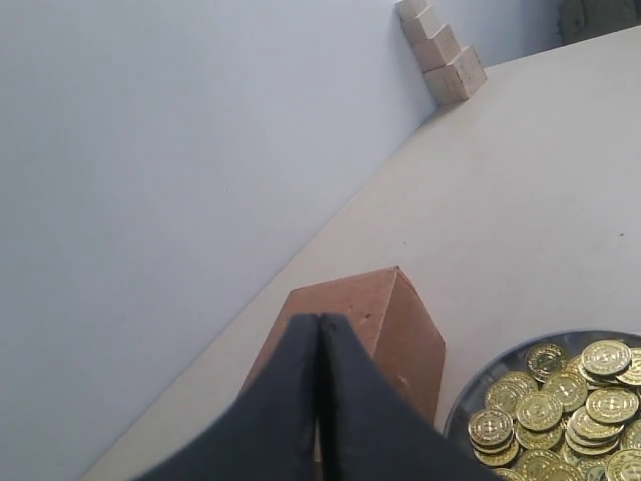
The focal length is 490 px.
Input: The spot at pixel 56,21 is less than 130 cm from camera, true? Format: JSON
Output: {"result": true}
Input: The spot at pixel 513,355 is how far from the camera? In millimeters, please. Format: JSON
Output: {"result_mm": 426}
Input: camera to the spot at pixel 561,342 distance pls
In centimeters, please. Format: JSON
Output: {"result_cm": 41.3}
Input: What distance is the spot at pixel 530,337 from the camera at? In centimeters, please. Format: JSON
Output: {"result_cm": 44.8}
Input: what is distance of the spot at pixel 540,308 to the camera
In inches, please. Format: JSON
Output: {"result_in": 18.4}
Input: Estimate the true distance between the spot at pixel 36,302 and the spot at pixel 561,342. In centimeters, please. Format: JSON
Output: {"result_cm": 58.7}
